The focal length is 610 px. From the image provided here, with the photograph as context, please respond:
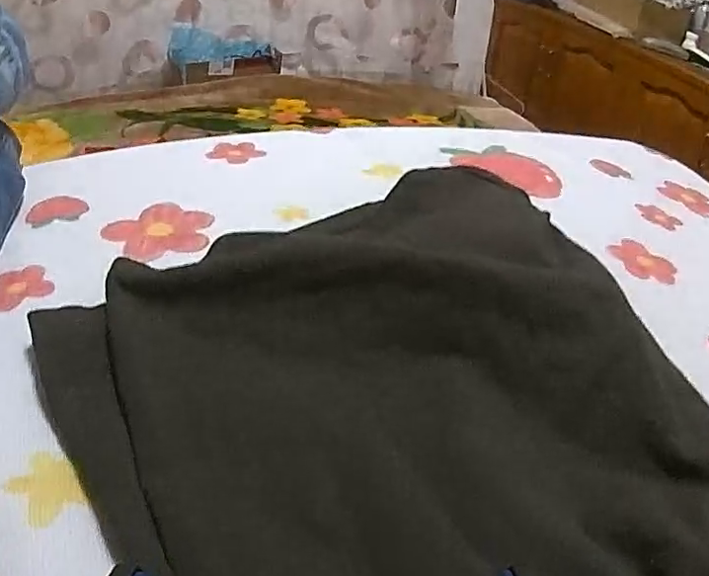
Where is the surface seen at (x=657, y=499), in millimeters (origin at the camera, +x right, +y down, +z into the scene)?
(92, 58, 159)

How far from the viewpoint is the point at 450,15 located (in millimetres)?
1999

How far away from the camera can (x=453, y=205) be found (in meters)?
0.268

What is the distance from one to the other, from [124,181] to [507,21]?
6.676 feet

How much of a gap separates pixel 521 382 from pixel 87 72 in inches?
74.65

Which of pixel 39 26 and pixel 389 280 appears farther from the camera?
pixel 39 26

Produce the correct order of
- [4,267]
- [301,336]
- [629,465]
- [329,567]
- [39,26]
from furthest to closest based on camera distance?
[39,26]
[4,267]
[301,336]
[629,465]
[329,567]

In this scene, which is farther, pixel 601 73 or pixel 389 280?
pixel 601 73

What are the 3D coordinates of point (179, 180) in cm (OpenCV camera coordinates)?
(-9.3, -6.1, 32.0)

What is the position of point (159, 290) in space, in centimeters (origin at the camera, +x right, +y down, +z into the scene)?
(-7.0, -0.1, 21.4)

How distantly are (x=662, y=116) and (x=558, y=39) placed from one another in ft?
1.609

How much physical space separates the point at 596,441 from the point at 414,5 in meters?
2.049

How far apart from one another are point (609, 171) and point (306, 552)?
373 mm

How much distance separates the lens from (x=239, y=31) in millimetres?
1829

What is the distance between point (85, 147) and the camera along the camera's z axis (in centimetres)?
98.7

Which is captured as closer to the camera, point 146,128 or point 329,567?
point 329,567

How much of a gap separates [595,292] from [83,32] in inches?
73.85

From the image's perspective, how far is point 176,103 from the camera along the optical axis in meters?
1.188

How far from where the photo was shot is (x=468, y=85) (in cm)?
219.8

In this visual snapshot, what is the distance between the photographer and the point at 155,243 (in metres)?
0.266

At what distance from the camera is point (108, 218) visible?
0.927 ft

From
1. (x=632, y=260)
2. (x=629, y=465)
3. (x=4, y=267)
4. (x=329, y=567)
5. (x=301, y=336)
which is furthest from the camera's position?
(x=632, y=260)

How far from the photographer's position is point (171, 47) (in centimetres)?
176.1
